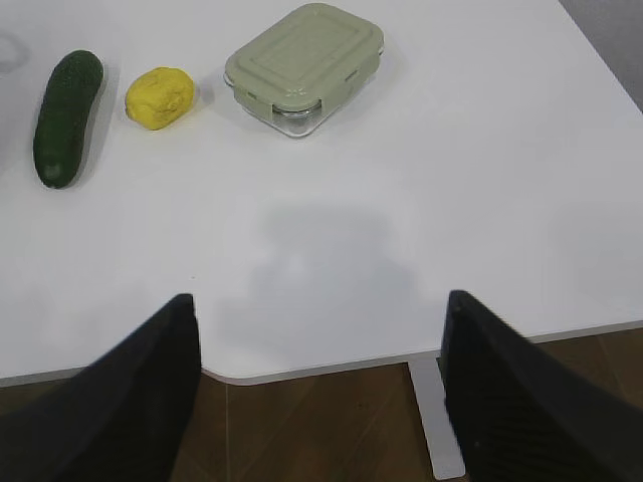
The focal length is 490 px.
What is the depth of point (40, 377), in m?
0.35
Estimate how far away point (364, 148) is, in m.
0.46
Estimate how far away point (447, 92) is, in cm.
50.0
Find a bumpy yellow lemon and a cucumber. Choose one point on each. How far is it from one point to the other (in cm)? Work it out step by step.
Bumpy yellow lemon: at (159, 95), depth ≈ 45.0 cm
Cucumber: at (76, 77), depth ≈ 47.0 cm
Offset across the image ≈ 8.7 cm
Depth offset = 47.0 - 45.0 = 2.0 cm
Total distance = √(offset across the image² + depth offset²) = √(8.7² + 2.0²) = 8.9 cm
